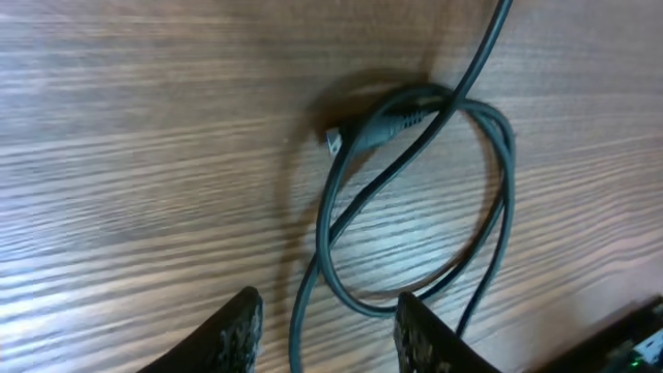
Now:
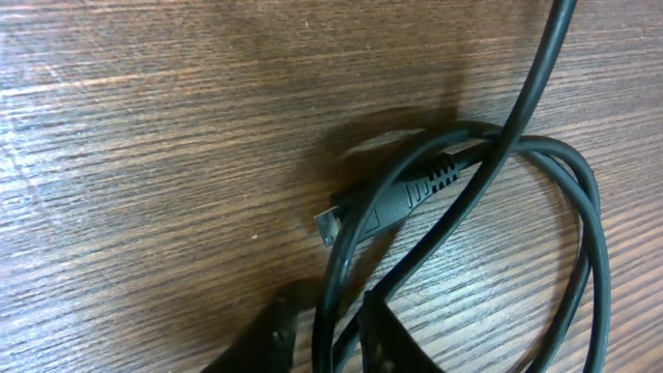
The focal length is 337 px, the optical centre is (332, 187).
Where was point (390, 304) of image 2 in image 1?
[365, 204]
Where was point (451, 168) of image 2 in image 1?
[418, 112]
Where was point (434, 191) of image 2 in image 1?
[405, 126]
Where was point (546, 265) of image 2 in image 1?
[474, 198]
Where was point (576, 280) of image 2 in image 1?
[493, 211]
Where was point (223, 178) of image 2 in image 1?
[271, 97]
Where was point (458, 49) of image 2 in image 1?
[434, 32]
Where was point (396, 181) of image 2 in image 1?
[382, 115]
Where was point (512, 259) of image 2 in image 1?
[451, 189]
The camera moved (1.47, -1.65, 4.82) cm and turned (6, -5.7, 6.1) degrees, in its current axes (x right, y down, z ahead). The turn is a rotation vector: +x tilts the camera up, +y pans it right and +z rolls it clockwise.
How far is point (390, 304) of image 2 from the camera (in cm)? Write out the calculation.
Same point in image 1: (365, 204)
Lens distortion: small
Without the rotation = (365, 204) rotated by (-6, 5.7, -6.1) degrees = (403, 235)
Disparity in y = 235 - 304 = -69 px
Pixels from centre = 235 - 187 = 48 px
Depth = (focal length * move down - pixels from centre * move ahead) / disparity = (337 * (-1.65) - 48 * 4.82) / (-69) = (-556.05 - 231.36) / (-69) = -787.41 / (-69) = 11.4 cm
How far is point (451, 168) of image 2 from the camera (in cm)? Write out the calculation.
Same point in image 1: (418, 112)
Lens distortion: small
Without the rotation = (418, 112) rotated by (-6, 5.7, -6.1) degrees = (446, 136)
Disparity in y = 136 - 168 = -32 px
Pixels from centre = 136 - 187 = -51 px
Depth = (focal length * move down - pixels from centre * move ahead) / disparity = (337 * (-1.65) - (-51) * 4.82) / (-32) = (-556.05 - (-245.82)) / (-32) = -310.23 / (-32) = 9.7 cm
